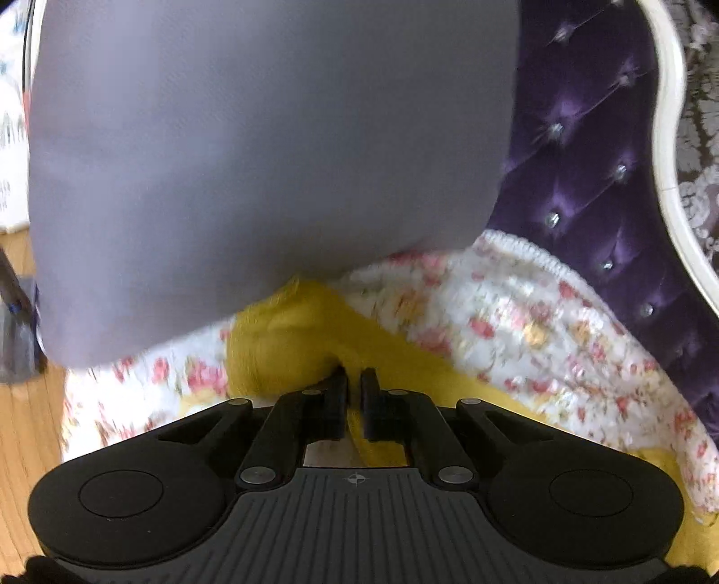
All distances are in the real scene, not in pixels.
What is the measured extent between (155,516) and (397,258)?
0.788ft

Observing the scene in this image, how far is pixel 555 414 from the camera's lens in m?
0.218

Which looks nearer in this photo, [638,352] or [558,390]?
[558,390]

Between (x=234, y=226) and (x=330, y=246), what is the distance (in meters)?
0.064

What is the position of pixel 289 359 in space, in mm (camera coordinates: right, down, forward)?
(-31, 28, 156)

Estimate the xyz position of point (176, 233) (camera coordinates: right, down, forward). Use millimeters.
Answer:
(-86, -32, 143)

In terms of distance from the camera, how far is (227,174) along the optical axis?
0.143 metres

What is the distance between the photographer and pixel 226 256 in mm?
164

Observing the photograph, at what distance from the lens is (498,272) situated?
12.82 inches

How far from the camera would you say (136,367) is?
0.505 feet

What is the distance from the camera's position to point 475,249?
354 mm

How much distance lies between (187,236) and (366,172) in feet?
0.352

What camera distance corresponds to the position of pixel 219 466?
0.218 feet

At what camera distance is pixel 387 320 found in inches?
8.71

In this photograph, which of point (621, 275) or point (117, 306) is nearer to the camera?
point (117, 306)

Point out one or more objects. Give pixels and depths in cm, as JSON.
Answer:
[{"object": "grey cushion", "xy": [252, 157], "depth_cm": 14.6}]

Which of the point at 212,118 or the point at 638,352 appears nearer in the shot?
the point at 212,118

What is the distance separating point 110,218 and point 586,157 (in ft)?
1.462
